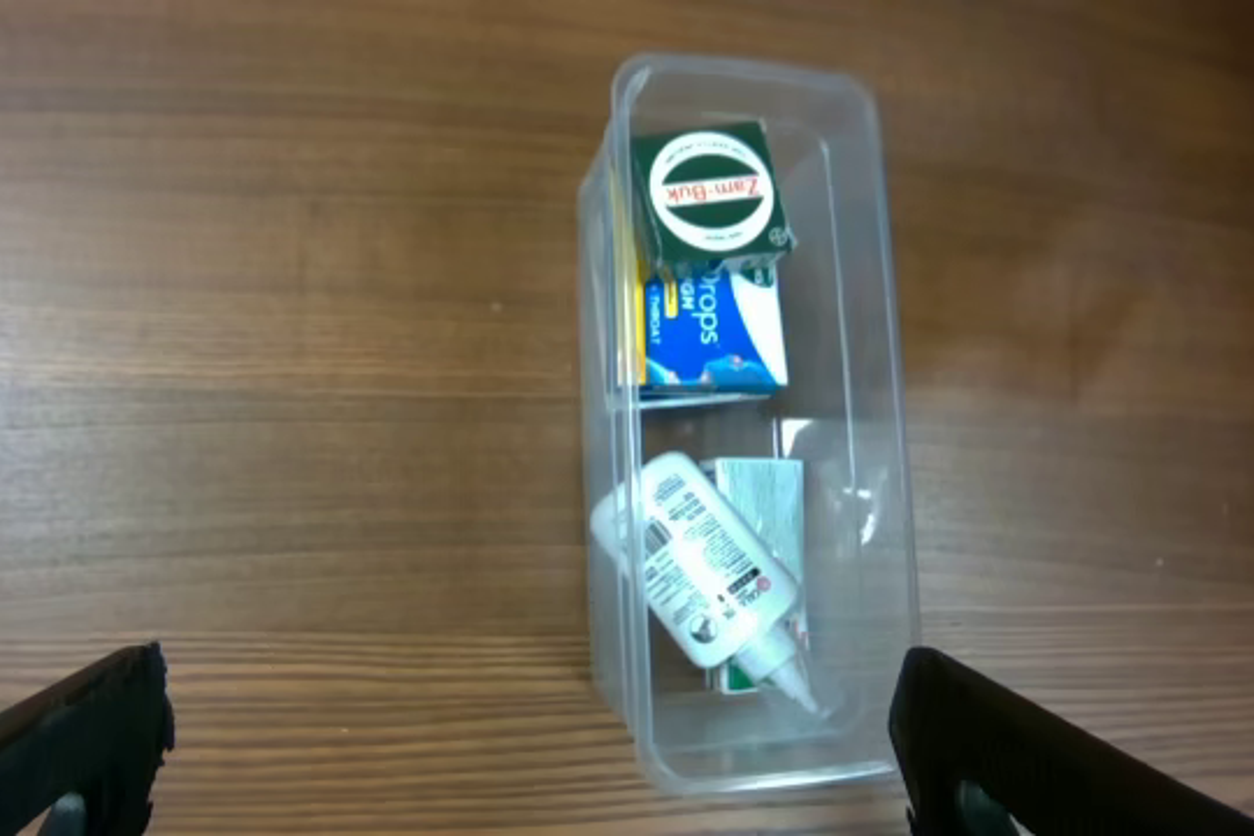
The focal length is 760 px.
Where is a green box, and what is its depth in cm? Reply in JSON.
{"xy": [711, 217], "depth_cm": 32.6}
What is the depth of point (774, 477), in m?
0.39
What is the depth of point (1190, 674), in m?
0.47
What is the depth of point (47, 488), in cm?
35.6
